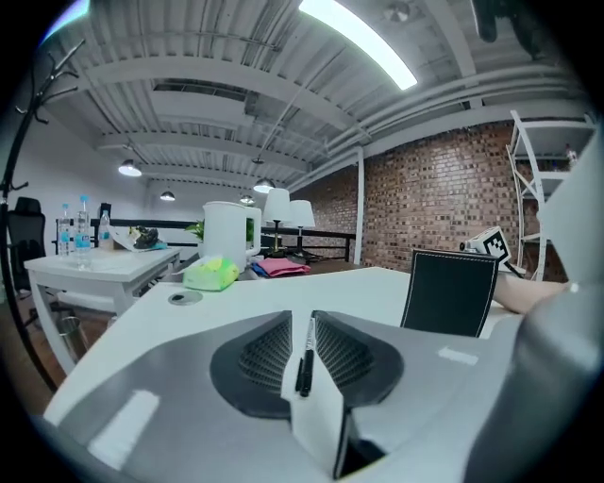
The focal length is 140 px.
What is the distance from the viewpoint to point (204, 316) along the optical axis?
6.97 inches

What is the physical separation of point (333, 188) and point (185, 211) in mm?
5006

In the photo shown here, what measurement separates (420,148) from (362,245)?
6.053 feet

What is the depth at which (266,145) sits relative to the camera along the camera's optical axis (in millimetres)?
3103

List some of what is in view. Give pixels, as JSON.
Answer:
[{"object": "pen", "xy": [305, 358]}]

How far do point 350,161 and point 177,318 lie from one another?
3.296m

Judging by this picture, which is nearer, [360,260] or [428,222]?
[428,222]

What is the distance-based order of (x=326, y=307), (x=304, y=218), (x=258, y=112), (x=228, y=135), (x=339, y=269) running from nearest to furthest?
(x=326, y=307), (x=339, y=269), (x=304, y=218), (x=258, y=112), (x=228, y=135)

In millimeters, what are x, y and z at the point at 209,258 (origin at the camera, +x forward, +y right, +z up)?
(327, -235, -43)

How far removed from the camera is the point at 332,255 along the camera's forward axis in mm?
3067

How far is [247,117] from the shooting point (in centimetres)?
177.6

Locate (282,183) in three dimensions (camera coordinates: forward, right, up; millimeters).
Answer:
(5408, -758, 2308)

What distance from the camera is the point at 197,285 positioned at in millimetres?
253

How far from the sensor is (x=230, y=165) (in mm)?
4069

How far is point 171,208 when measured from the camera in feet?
12.894

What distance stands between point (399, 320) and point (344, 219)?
9.147ft

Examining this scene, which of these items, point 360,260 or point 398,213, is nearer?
point 398,213

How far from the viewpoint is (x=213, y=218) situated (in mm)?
390
